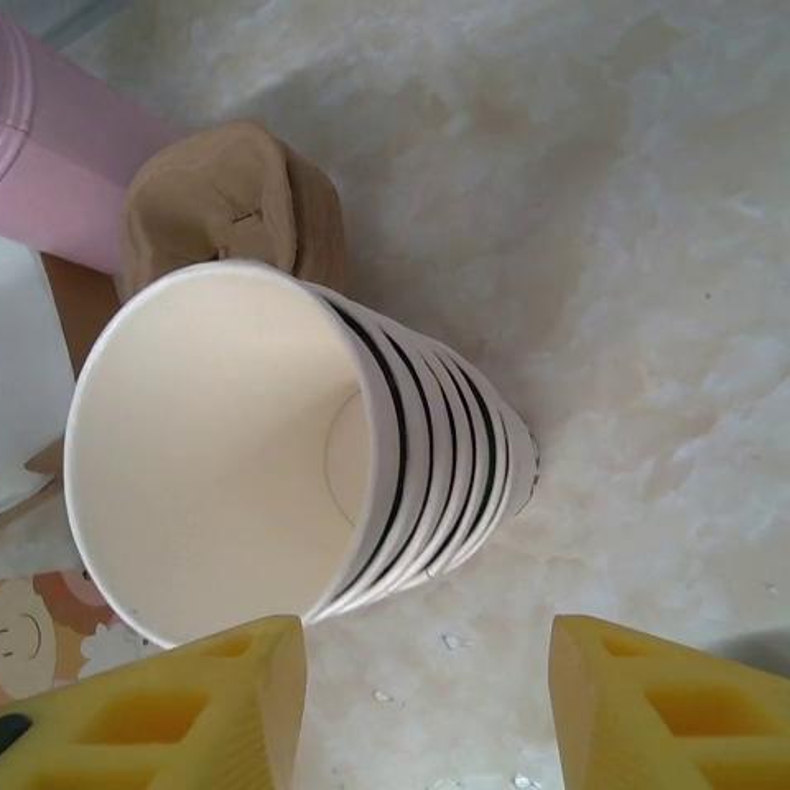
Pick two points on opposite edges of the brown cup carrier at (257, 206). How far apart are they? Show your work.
Actual span ~ 11.3 cm
Endpoints: (123, 211), (337, 204)
Span in the image = sqrt((337 - 123)**2 + (211 - 204)**2) = 214 px
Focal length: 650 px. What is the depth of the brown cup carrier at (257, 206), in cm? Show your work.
Depth = focal length * actual span / span in the image = 650 * 11.3 / 214 = 34.3 cm
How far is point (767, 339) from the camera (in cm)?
29.6
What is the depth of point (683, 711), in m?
0.072
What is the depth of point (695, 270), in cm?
31.1
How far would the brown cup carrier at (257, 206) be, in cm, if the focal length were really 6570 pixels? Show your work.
Depth = focal length * actual span / span in the image = 6570 * 11.3 / 214 = 346.9 cm
